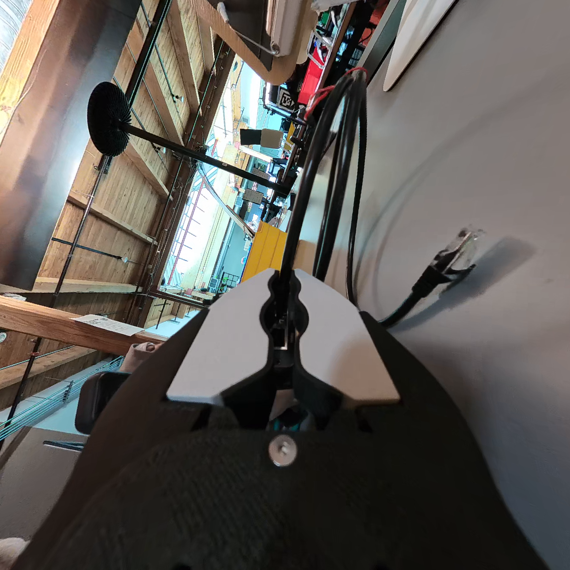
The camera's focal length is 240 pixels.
<question>Relative to the camera, is the surface at column 126, row 171 farther off than the surface at column 240, row 370?</question>
<answer>Yep.</answer>
<question>Relative to the camera, is the surface at column 462, row 199 farther off than the surface at column 263, row 382?</question>
<answer>Yep.</answer>
<question>Relative to the camera, is the surface at column 132, row 78 farther off than the surface at column 388, row 127?</question>
<answer>Yep.</answer>
<question>What depth does the camera see the surface at column 246, row 175 at?</question>
<answer>Around 1666 mm.</answer>
<question>The surface at column 263, row 382 to the surface at column 462, row 199, how far?</question>
<answer>Around 144 mm.</answer>
<question>The surface at column 132, row 78 from the surface at column 388, row 127, distance?</question>
<answer>Around 4672 mm.</answer>
